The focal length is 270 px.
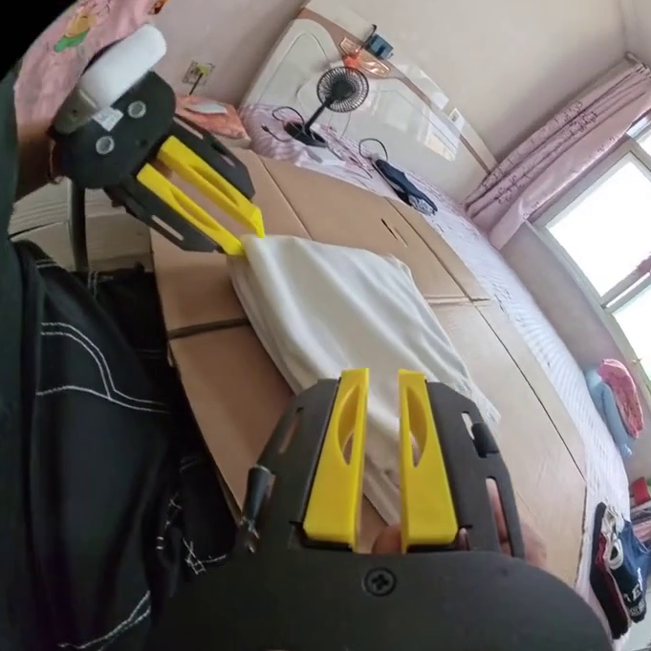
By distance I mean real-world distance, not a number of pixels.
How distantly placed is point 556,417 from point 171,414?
126.5 cm

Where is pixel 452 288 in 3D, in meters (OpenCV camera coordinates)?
(0.476, -0.155, 0.950)

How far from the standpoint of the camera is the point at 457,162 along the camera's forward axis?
2359mm

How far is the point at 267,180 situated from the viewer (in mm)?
754

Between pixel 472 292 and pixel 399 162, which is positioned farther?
pixel 399 162

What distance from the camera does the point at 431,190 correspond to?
2.284 metres

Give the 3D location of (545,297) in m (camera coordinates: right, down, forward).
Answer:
(2.511, -0.435, 2.455)

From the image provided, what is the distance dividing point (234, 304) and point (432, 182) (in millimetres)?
2794

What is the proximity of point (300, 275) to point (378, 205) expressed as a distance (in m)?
0.886

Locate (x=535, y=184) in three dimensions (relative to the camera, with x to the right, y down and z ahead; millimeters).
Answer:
(2268, -1772, 2277)

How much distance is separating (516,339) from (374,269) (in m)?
0.957

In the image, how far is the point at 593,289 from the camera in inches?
84.64

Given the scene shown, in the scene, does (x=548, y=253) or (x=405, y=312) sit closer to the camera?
(x=405, y=312)

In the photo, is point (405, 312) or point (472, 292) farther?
point (472, 292)

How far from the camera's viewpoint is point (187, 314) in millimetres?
365

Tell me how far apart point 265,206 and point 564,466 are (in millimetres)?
1237

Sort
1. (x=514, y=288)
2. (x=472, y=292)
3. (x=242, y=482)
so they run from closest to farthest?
(x=242, y=482)
(x=472, y=292)
(x=514, y=288)

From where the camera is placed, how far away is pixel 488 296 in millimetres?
1179

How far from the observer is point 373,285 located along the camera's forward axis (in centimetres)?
48.2

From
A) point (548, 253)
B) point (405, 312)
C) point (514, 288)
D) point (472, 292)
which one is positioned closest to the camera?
point (405, 312)

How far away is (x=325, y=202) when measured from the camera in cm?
85.0

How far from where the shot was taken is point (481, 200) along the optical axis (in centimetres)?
275.7

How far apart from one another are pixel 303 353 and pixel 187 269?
0.249 metres
